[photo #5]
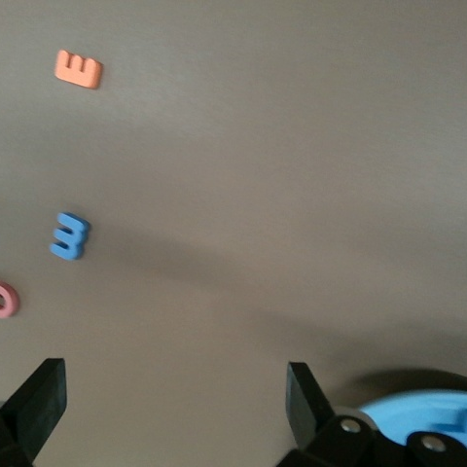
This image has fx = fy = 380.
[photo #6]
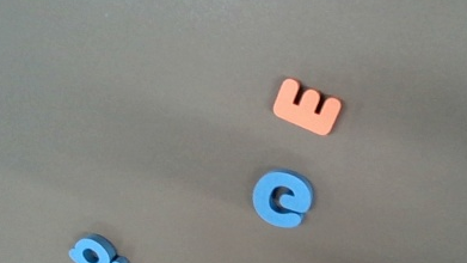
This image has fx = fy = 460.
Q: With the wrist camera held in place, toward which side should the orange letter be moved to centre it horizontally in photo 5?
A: Right.
